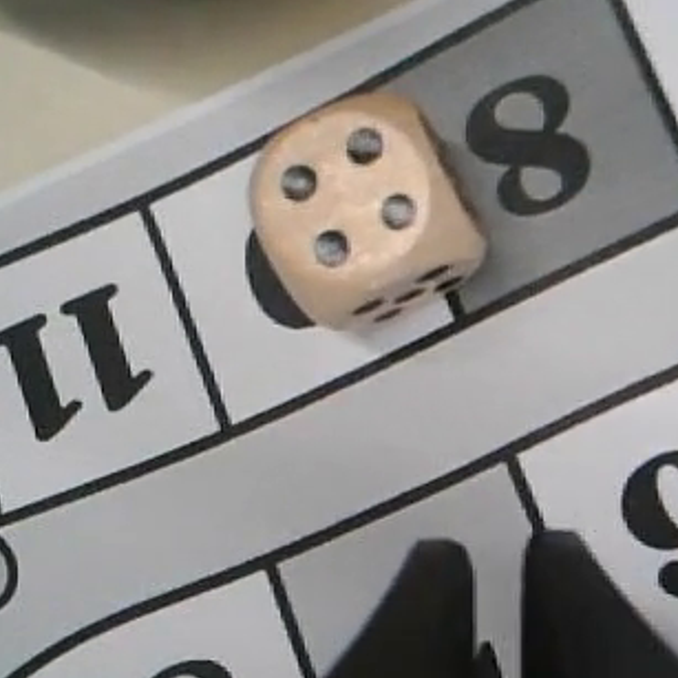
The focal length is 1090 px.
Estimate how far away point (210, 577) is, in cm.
19.1
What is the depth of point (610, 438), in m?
0.179
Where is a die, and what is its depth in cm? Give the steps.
Pixel: (363, 213)
Edge pixels: (307, 115), (406, 309)
Size in pixels = √((406 - 307)² + (309 - 115)²) = 218 px
Real size ≈ 3.4 cm
Depth = focal length · real size / size in pixels = 1090 · 3.4 / 218 = 17.0 cm
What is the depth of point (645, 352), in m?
0.180
